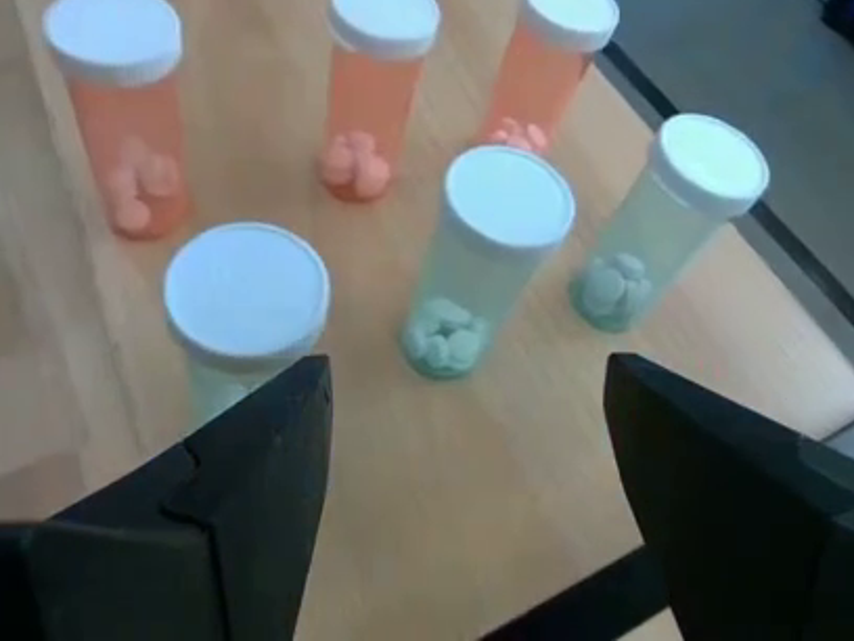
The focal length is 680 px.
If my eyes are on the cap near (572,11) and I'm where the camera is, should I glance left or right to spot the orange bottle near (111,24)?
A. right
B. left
B

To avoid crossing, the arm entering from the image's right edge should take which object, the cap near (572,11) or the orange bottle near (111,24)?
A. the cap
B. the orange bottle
A

